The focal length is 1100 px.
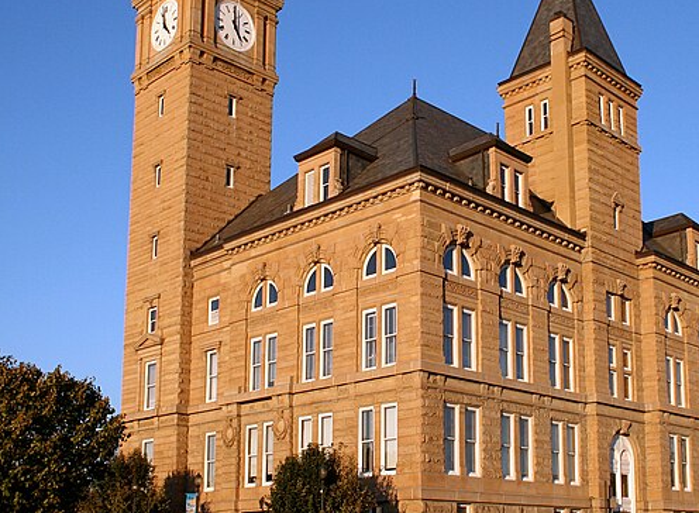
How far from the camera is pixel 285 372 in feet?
160

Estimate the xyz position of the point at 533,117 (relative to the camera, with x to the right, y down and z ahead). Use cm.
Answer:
(958, -724, 5671)

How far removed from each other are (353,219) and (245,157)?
570 inches

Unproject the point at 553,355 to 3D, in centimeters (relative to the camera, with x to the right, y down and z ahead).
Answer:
(933, 456, 5002)

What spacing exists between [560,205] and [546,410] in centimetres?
1094

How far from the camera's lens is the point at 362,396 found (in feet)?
147

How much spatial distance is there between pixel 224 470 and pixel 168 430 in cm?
521

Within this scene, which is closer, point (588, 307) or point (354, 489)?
point (354, 489)

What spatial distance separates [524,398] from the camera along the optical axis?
47210mm

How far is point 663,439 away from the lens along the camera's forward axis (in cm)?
5429

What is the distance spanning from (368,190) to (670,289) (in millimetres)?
20615

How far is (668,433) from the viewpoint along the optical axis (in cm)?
5506

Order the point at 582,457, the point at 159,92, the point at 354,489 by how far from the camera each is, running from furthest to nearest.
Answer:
the point at 159,92, the point at 582,457, the point at 354,489

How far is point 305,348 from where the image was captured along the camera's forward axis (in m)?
48.5

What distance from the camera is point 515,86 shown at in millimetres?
57754

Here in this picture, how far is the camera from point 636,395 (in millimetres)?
54575

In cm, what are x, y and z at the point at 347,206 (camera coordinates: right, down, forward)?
(-8, -214, 4706)

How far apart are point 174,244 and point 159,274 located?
6.31 ft

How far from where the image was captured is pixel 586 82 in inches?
2154

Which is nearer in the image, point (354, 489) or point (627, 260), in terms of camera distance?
point (354, 489)

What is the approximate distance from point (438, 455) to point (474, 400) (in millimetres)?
3437

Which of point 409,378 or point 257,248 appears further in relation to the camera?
point 257,248

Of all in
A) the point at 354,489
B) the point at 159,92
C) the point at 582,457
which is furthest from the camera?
the point at 159,92
